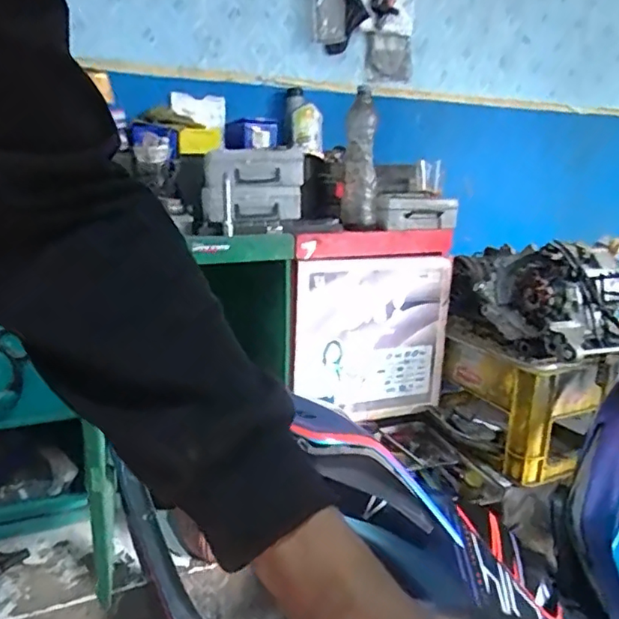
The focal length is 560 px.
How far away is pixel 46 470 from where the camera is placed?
40.75 inches

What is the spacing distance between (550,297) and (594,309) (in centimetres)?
10.0

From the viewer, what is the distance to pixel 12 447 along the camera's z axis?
3.395 ft

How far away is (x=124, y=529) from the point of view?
3.027 feet

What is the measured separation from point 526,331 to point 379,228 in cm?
37.8

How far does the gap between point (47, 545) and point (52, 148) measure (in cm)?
92.6

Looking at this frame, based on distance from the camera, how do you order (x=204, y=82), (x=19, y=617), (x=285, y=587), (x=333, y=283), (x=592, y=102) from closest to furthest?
1. (x=285, y=587)
2. (x=19, y=617)
3. (x=333, y=283)
4. (x=204, y=82)
5. (x=592, y=102)

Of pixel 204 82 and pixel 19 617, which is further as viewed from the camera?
pixel 204 82

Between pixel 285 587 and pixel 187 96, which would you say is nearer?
pixel 285 587

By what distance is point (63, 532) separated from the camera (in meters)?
1.02

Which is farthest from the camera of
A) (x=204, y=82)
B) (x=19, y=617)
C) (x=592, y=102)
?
(x=592, y=102)

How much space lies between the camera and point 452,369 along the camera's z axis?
52.53 inches

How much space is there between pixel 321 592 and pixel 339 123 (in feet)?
4.18

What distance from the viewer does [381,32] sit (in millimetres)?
1360

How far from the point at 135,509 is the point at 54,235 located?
72.7 cm

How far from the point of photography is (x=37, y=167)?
0.27 meters

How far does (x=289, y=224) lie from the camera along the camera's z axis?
1.14m

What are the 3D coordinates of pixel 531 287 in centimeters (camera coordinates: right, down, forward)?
(46.1, -4.6, 115.5)

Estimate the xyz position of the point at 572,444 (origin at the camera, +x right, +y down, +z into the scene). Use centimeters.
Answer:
(63.3, 32.4, 134.3)

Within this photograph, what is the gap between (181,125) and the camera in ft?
3.90

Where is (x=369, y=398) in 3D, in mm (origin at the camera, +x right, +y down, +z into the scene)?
(138, 203, 1272)

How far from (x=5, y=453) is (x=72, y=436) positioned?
0.12 meters
